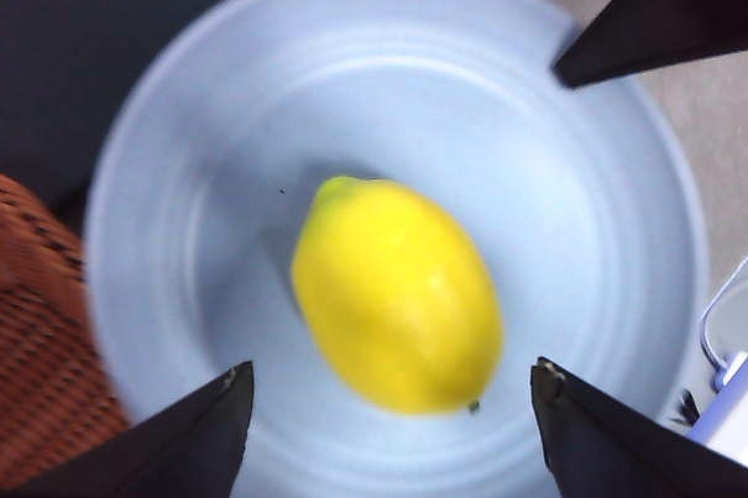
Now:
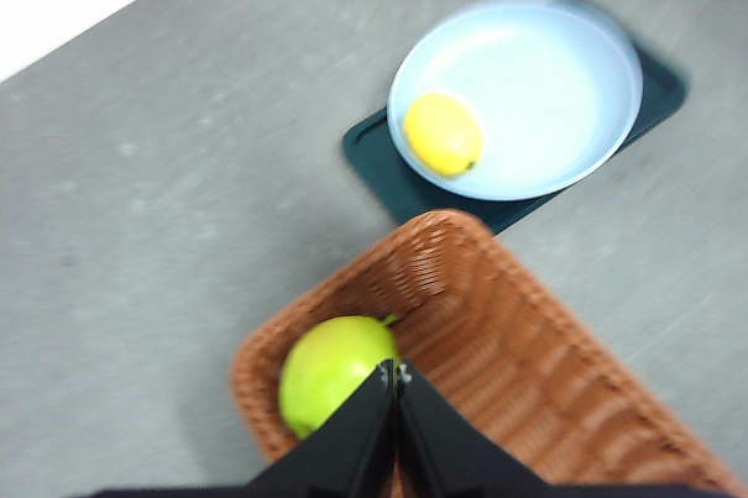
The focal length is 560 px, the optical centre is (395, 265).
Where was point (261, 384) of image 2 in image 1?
out of view
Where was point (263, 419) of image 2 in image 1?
out of view
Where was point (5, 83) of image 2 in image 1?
out of view
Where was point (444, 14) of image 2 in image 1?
out of view
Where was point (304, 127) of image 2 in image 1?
out of view
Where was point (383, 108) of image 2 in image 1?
out of view
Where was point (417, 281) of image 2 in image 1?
out of view
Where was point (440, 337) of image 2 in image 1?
[6, 357]
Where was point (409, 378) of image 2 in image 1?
on the gripper
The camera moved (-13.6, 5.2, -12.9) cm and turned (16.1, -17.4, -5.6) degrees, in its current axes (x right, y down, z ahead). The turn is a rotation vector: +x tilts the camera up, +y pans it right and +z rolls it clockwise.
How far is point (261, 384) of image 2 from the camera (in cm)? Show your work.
In image 1: out of view, so can't triangulate
Estimated depth ≈ 36.7 cm
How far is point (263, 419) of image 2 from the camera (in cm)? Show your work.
In image 1: out of view, so can't triangulate
Estimated depth ≈ 34.5 cm
